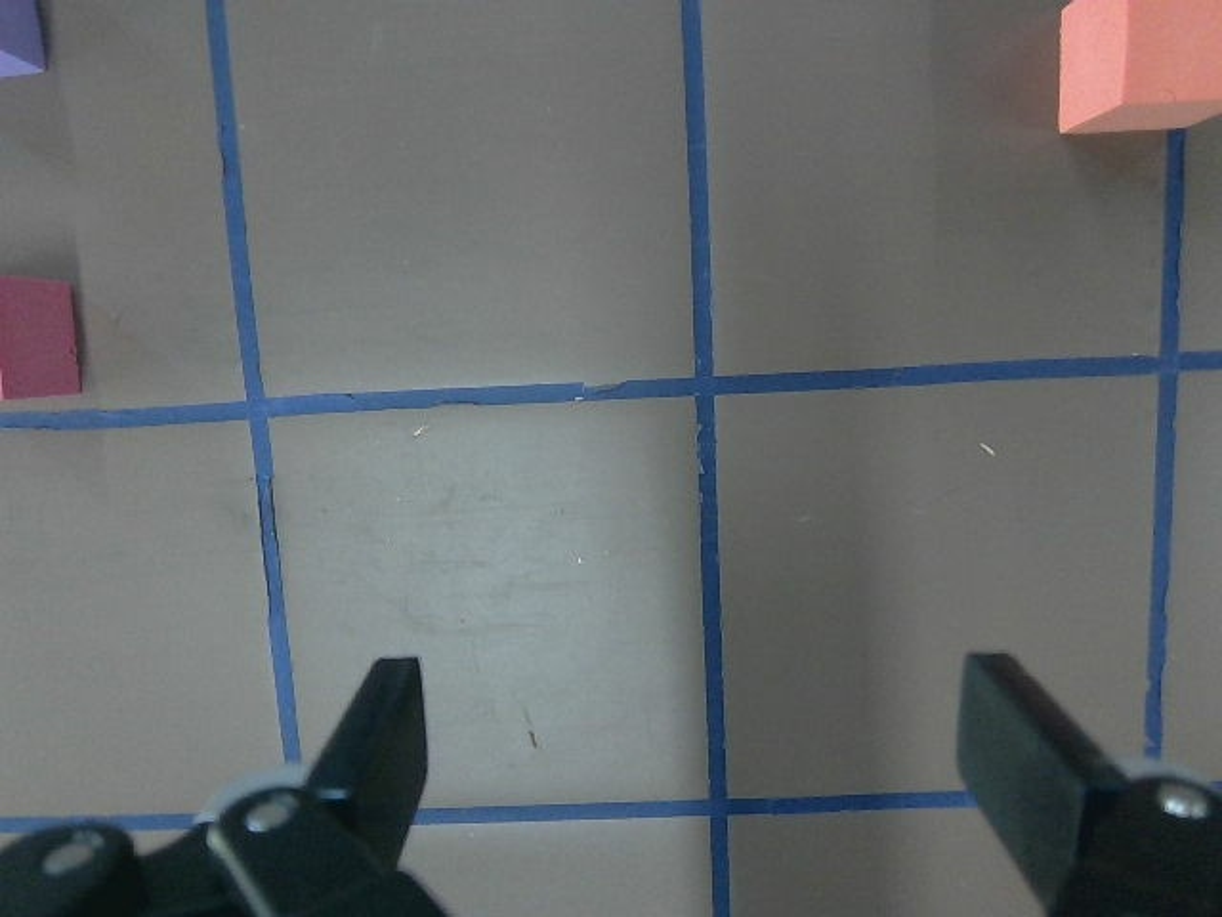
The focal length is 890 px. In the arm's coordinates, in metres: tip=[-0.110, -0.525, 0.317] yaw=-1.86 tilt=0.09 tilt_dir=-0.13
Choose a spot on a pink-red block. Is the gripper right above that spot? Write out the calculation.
Pink-red block: pixel (41, 367)
Where the gripper would land: (671, 457)
Error right in the picture ≈ -0.320 m
Error up in the picture ≈ 0.054 m
Picture right, in the arm's axes = (cos(yaw), sin(yaw)) = (cos(-1.86), sin(-1.86)) = (-0.285, -0.958)
Picture up, in the arm's axes = (-sin(yaw), cos(yaw)) = (0.958, -0.285)
Move = error right · picture right + error up · picture up = -0.320 · (-0.285, -0.958) + 0.054 · (0.958, -0.285) = (0.143, 0.291) m
Goal = tip + move = (-0.110, -0.525) + (0.143, 0.291) = (0.033, -0.234) m
Length of the move = √(0.143² + 0.291²) = 0.324 m
Lined up (within 0.02 m)? 0.324 ≥ 0.02, so no
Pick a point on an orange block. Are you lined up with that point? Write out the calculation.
Orange block: pixel (1138, 58)
Where the gripper would land: (671, 457)
Error right in the picture ≈ 0.205 m
Error up in the picture ≈ 0.179 m
Picture right, in the arm's axes = (cos(yaw), sin(yaw)) = (cos(-1.86), sin(-1.86)) = (-0.285, -0.958)
Picture up, in the arm's axes = (-sin(yaw), cos(yaw)) = (0.958, -0.285)
Move = error right · picture right + error up · picture up = 0.205 · (-0.285, -0.958) + 0.179 · (0.958, -0.285) = (0.113, -0.247) m
Goal = tip + move = (-0.110, -0.525) + (0.113, -0.247) = (0.003, -0.772) m
Length of the move = √(0.113² + (-0.247)²) = 0.272 m
Lined up (within 0.02 m)? 0.272 ≥ 0.02, so no
